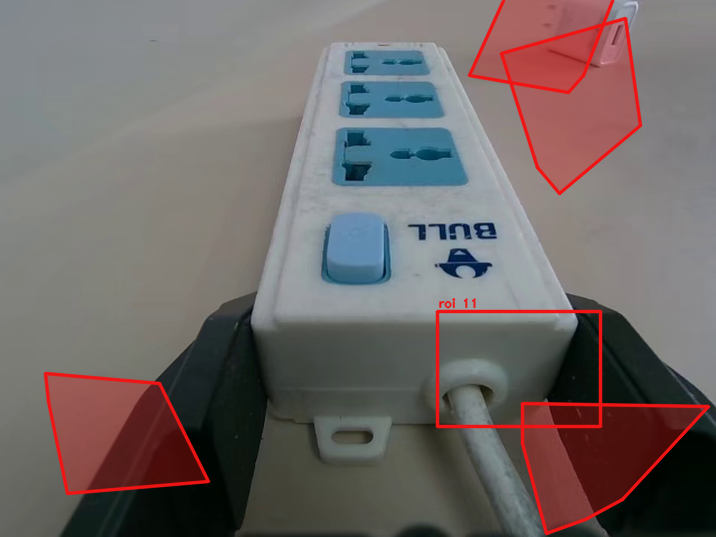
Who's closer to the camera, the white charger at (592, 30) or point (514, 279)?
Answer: point (514, 279)
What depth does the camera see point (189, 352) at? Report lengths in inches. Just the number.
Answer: 2.9
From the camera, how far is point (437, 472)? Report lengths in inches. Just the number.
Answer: 3.4
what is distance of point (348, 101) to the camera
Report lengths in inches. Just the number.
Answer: 5.7
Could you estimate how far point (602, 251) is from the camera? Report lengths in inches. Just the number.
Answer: 5.5
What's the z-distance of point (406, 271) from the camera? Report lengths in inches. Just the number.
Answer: 3.2
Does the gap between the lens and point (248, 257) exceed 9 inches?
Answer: Nope.
